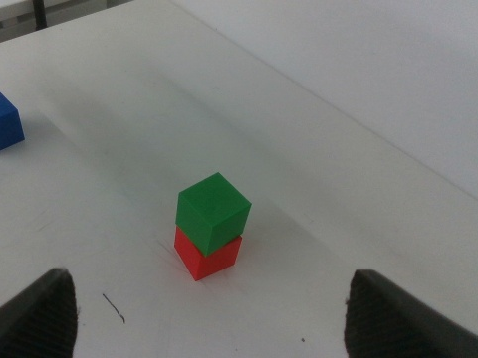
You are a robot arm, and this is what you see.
Straight-line range from the fingertips to the red cube at column 204, row 265: 0.346 meters.
Straight-line range from the fingertips to the green cube at column 213, row 207: 0.300 meters.
